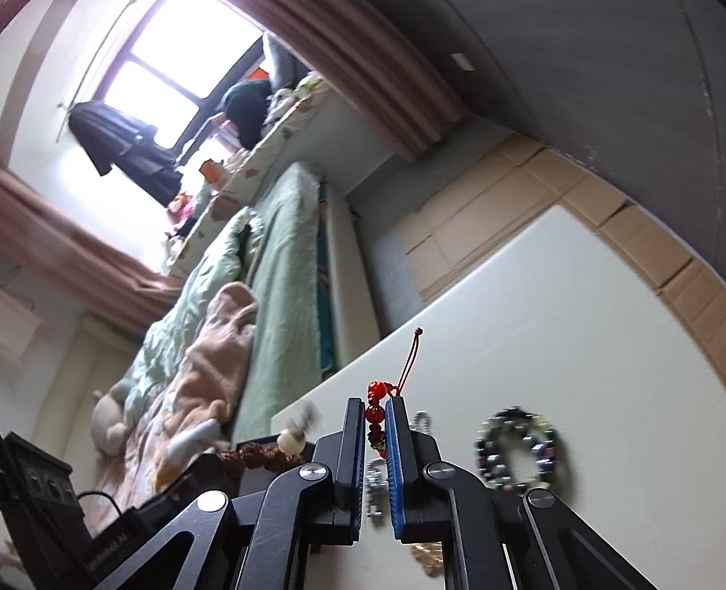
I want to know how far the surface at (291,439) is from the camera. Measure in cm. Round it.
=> The camera is separated from the surface at (291,439) by 23 centimetres.
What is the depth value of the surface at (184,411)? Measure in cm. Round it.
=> The estimated depth of the surface at (184,411) from the camera is 52 centimetres.
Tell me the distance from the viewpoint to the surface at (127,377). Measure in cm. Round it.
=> The distance from the camera to the surface at (127,377) is 135 centimetres.
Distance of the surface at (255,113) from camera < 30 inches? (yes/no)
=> No.
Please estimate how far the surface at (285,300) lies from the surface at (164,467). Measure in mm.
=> Taking depth into account, the surface at (285,300) and the surface at (164,467) are 407 millimetres apart.
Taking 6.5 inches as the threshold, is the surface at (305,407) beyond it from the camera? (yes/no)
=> Yes.
